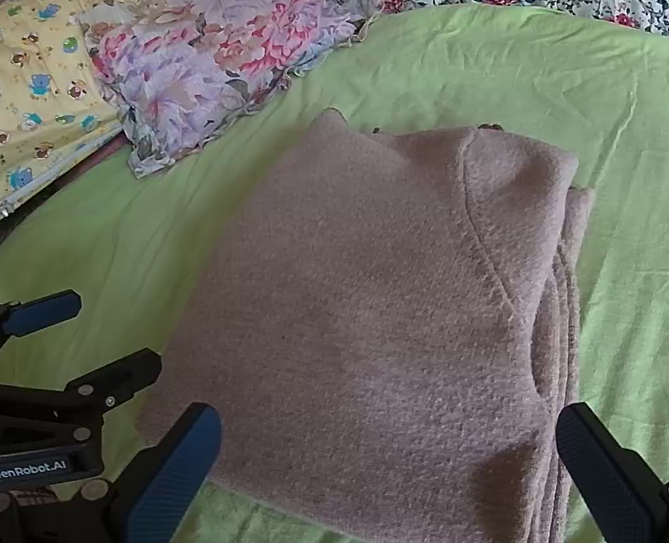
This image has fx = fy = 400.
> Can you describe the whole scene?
A folded, mauve knitted garment rests on a wrinkled light green sheet. Behind it are a ruffled floral fabric item and, at the upper left, a yellow cloth printed with small cartoon figures. Black gripper parts with dark blue pads reach in from the left and the lower right.
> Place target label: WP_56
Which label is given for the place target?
WP_56
> In terms of distance from the camera, by what margin does the spot at (589, 60) exceed the spot at (511, 157)? In inches, please.
4.0 in more distance.
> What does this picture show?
A folded mauve garment lies on a green sheet, with black gripper parts at the edges of the view.
> which one is more distant the spot at (150, 304) or the spot at (475, 469)
The spot at (150, 304) is more distant.
> Relative to the camera, is the mauve knitted sweater at (385, 331) farther off than the point at (223, 52)?
No.
> Report the depth value at the spot at (346, 508). In inches, please.
The depth is 5.5 in.
